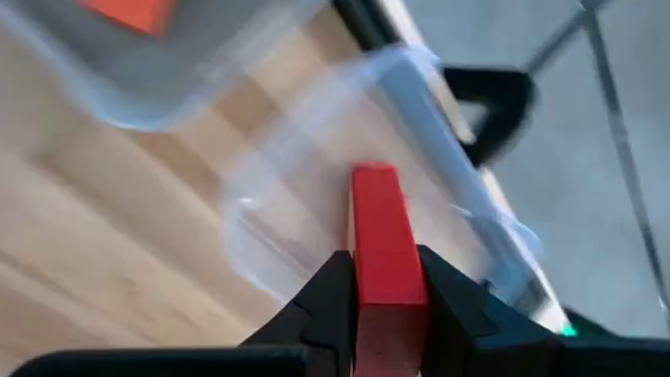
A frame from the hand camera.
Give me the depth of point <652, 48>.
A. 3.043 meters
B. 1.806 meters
B
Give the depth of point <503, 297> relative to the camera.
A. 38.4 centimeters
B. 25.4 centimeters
A
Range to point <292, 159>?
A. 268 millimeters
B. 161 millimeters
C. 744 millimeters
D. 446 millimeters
A
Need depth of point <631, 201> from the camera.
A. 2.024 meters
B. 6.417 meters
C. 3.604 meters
A
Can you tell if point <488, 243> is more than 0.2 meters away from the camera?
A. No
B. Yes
B
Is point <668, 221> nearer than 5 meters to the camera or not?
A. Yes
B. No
A
